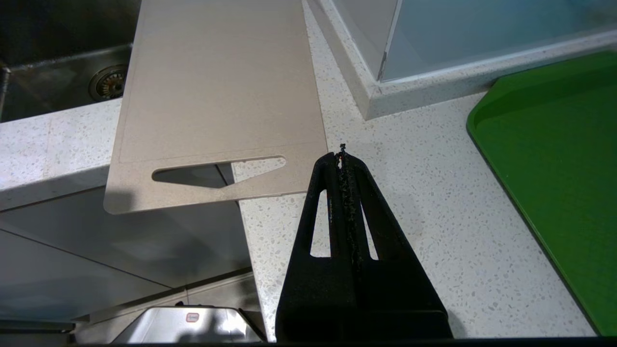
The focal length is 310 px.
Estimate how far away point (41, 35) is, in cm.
68.1
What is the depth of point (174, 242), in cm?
63.4
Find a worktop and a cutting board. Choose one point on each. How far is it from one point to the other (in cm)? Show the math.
Worktop: pixel (410, 202), depth ≈ 32.9 cm
Cutting board: pixel (216, 86), depth ≈ 39.2 cm
Offset in the image plane ≈ 26.5 cm
Depth offset = 39.2 − 32.9 = 6.3 cm
Distance = √(offset in the image plane² + depth offset²) = √(26.5² + 6.3²) = 27.2 cm
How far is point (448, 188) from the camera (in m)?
0.336
